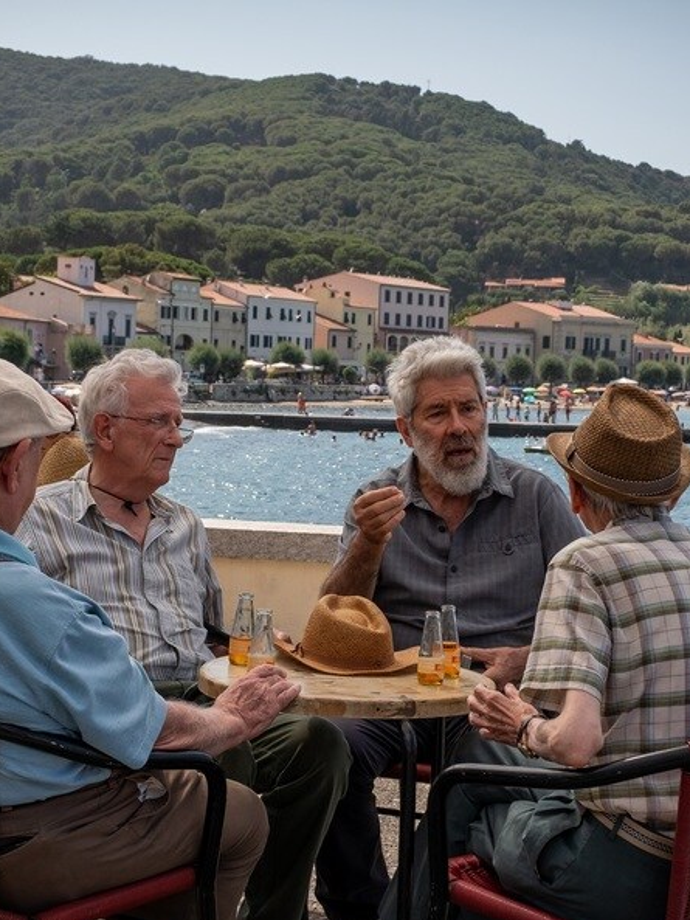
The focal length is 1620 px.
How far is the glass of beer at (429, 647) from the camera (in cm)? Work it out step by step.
Opposite edges: (433, 610), (429, 685)
True size ≈ 14.6 cm
Size in pixels = sqrt((433 - 429)^2 + (685 - 610)^2) = 75 px
Depth = focal length * true size / size in pixels = 1620 * 14.6 / 75 = 315.4 cm
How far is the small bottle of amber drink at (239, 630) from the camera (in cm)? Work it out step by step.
Opposite edges: (247, 591), (236, 667)
True size ≈ 15.5 cm
Size in pixels = sqrt((247 - 236)^2 + (667 - 591)^2) = 77 px
Depth = focal length * true size / size in pixels = 1620 * 15.5 / 77 = 326.1 cm
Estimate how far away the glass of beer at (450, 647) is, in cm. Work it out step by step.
Opposite edges: (448, 604), (454, 682)
True size ≈ 15.3 cm
Size in pixels = sqrt((454 - 448)^2 + (682 - 604)^2) = 78 px
Depth = focal length * true size / size in pixels = 1620 * 15.3 / 78 = 317.8 cm
